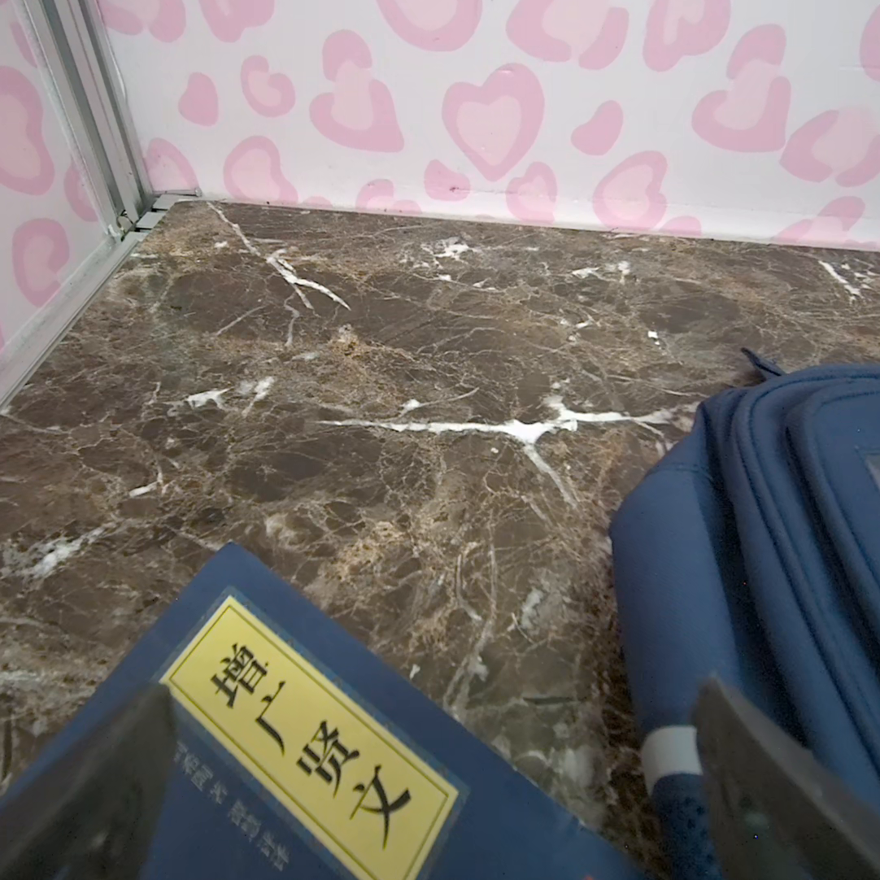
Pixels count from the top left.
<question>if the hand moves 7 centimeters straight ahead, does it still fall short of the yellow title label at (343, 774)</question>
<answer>no</answer>
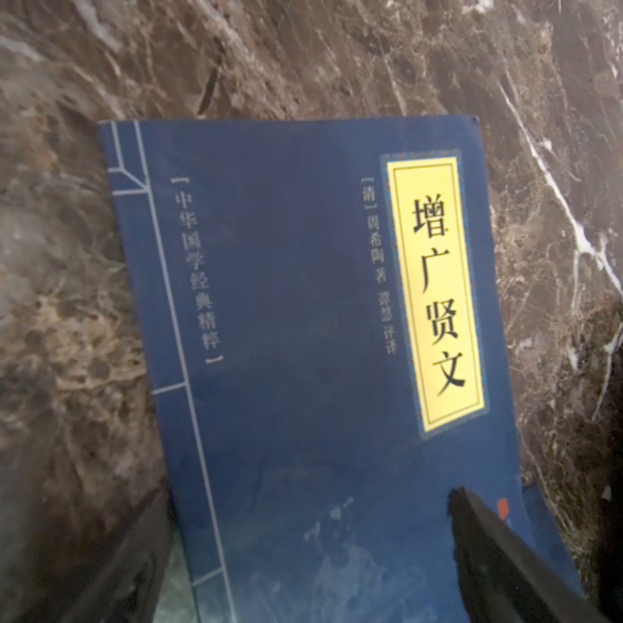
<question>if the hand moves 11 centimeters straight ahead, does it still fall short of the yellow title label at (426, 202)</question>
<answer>no</answer>
